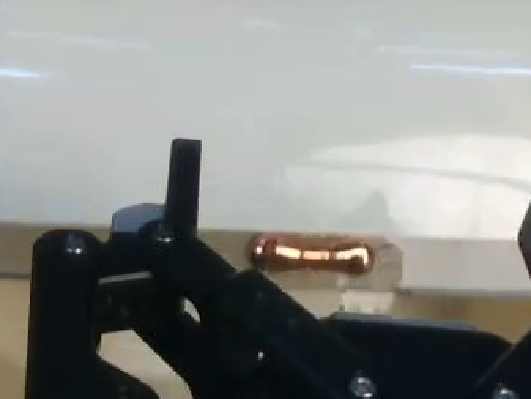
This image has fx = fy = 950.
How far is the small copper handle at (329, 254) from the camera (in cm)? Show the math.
Real size ≈ 4.4 cm
Edge pixels: (247, 251), (375, 257)
Apparent size = √((375 - 247)² + (257 - 251)²) = 128 px
Distance from the camera = focal length × real size / apparent size = 950 × 4.4 / 128 = 32.7 cm
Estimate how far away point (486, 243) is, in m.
0.342
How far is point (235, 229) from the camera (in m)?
0.336
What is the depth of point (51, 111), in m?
0.333
